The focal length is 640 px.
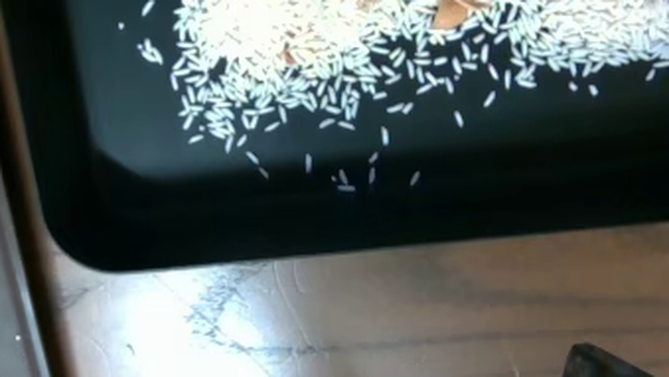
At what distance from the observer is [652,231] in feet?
0.92

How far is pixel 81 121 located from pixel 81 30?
35mm

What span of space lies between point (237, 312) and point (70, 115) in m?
0.11

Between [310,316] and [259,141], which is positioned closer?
[259,141]

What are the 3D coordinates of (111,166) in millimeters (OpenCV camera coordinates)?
(-90, -9, 248)

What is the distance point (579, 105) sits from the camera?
0.26 m

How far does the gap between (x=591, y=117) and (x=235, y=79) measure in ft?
0.45

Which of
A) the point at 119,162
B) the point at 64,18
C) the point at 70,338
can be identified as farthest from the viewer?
the point at 70,338

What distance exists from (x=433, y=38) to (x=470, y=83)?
0.02m

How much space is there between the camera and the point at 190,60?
23.8cm

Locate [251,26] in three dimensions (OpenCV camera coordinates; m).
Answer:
(-0.031, -0.060, 0.236)

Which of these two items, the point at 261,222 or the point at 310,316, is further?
the point at 310,316

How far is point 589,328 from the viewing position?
29.0cm

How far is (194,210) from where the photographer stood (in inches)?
10.04

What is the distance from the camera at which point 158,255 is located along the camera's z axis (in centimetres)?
23.4

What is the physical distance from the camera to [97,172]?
9.73 inches

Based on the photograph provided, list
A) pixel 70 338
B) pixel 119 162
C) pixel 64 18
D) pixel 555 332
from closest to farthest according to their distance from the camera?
pixel 64 18 → pixel 119 162 → pixel 70 338 → pixel 555 332

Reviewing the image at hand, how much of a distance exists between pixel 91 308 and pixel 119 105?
91 mm

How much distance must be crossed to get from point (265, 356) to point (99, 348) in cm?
7.3

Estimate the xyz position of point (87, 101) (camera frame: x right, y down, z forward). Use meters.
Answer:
(-0.096, -0.034, 0.239)

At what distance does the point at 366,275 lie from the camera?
0.27 meters

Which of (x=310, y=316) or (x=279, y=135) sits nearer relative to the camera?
(x=279, y=135)

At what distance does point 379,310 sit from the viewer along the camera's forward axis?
27.9 centimetres
